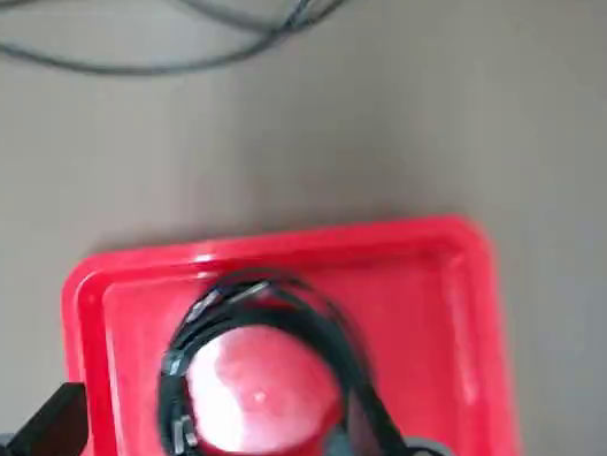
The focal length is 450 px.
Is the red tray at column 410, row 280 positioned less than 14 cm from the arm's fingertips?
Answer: No
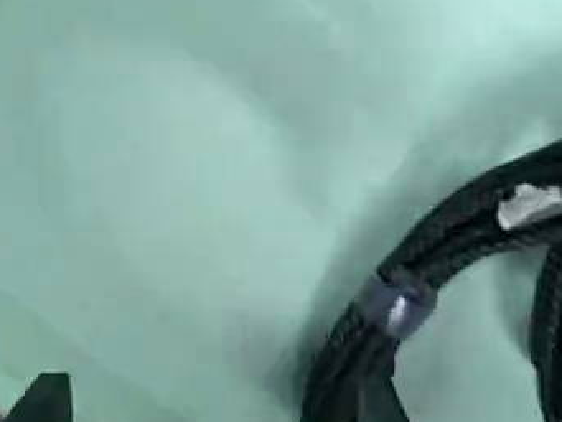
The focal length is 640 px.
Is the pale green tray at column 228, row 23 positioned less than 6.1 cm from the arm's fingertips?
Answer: No
